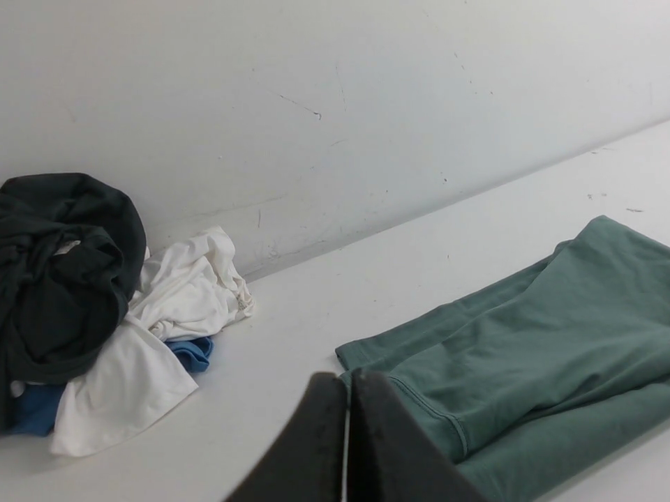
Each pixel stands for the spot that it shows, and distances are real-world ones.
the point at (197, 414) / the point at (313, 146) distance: 348 mm
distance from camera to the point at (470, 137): 856 mm
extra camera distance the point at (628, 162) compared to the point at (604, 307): 285 mm
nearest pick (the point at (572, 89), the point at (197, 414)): The point at (197, 414)
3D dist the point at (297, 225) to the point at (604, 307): 402 mm
